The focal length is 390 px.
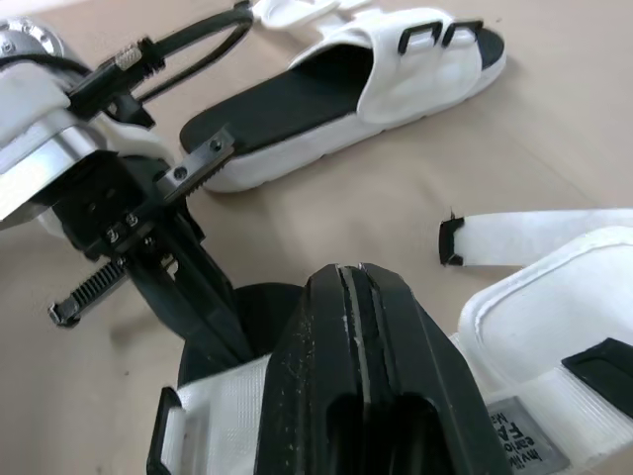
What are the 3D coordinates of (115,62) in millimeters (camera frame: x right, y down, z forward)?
(-74, -65, 141)

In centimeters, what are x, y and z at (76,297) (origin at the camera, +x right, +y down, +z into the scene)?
(-11.0, 2.6, 17.7)

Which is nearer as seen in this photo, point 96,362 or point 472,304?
point 472,304

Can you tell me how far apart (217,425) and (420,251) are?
0.138 metres

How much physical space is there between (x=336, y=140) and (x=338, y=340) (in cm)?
21.7

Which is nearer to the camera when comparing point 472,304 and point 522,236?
point 472,304

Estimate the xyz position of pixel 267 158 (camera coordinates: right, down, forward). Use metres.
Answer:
(-0.032, -0.052, 0.247)

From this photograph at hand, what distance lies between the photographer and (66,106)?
0.134 metres

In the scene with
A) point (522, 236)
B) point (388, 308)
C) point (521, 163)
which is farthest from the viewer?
point (521, 163)

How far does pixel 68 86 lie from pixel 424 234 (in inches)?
7.21

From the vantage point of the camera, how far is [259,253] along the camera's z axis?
230 mm

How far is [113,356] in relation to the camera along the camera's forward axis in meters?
0.203

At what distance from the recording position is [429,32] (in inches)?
9.09

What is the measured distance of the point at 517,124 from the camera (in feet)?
0.907

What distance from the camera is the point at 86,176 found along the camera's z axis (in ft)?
0.491

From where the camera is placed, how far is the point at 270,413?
5.7 centimetres

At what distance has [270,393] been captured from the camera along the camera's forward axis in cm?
6.0

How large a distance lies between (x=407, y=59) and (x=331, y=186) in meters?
0.090

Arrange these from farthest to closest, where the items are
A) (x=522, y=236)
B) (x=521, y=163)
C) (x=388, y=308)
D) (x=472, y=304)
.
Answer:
(x=521, y=163) > (x=522, y=236) > (x=472, y=304) > (x=388, y=308)

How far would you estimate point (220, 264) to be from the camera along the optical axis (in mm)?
227

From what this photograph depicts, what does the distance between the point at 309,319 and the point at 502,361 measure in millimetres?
75

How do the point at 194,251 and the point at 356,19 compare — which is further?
the point at 356,19
